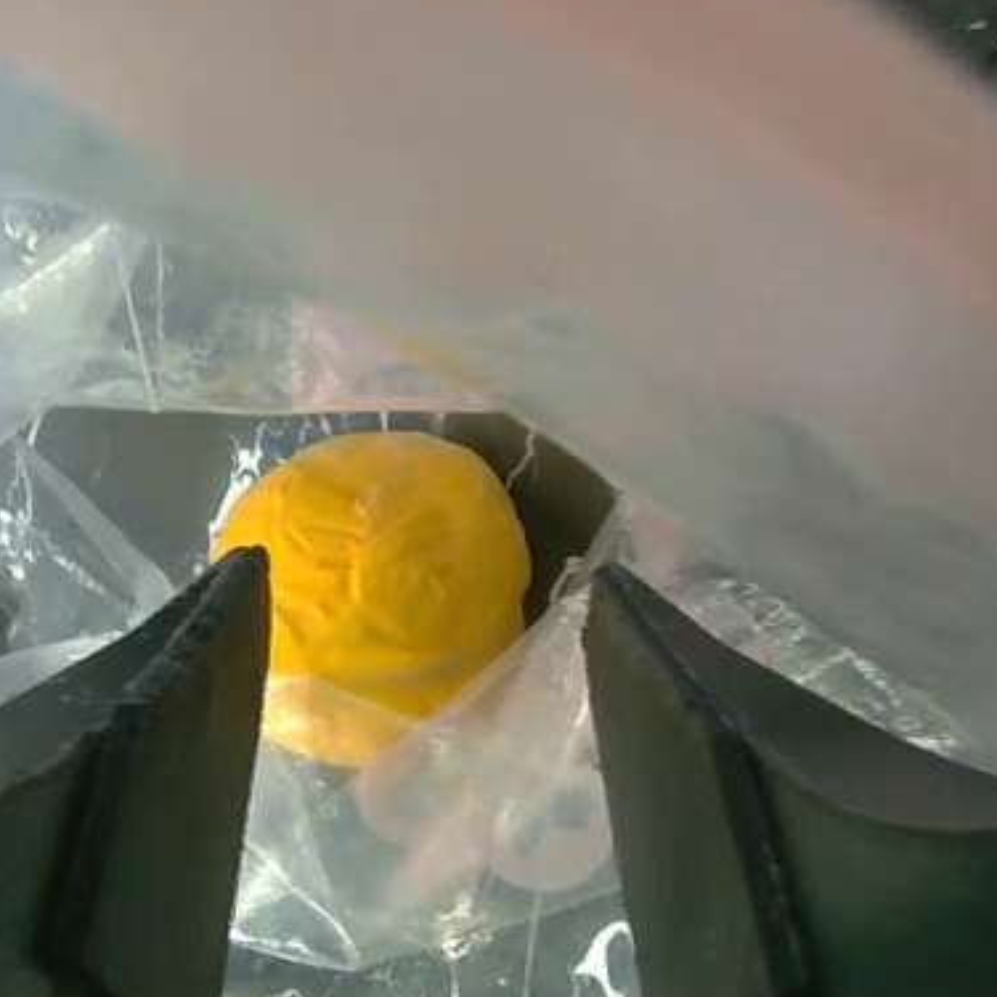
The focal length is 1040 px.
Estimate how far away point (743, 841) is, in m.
0.07
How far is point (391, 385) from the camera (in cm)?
22.9
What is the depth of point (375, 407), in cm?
23.3
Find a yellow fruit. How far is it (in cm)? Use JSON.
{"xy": [393, 534], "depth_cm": 17.4}
